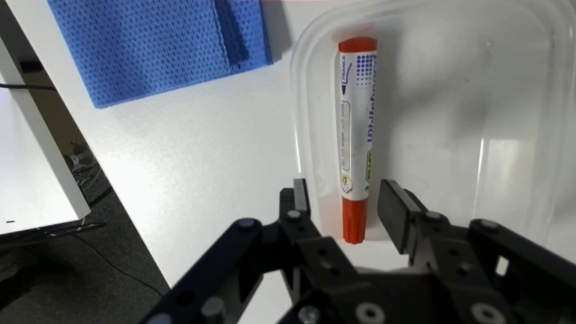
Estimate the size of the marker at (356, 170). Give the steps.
Physical size ~ 13.6 cm
Edges: (356, 243), (357, 37)
Apparent size = sqrt((357 - 356)**2 + (243 - 37)**2) = 206 px
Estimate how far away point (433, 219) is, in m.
0.128
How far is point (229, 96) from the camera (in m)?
0.224
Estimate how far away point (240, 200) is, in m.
0.253
